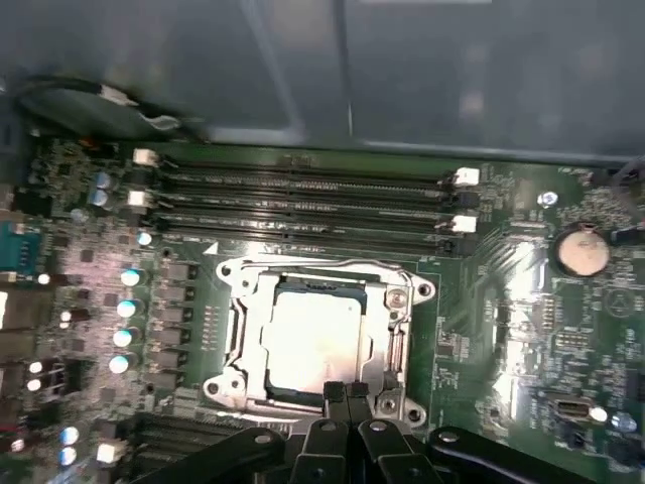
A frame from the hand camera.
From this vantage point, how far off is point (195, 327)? It's roughly 7.6 inches from the lens.
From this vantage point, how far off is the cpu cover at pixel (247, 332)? It's roughly 7.3 inches from the lens.
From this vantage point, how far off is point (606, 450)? It's roughly 6.7 inches from the lens.
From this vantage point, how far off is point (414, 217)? It's roughly 7.3 inches from the lens.
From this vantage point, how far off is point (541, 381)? It's roughly 6.9 inches from the lens.
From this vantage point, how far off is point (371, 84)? It's roughly 5.2 inches from the lens.
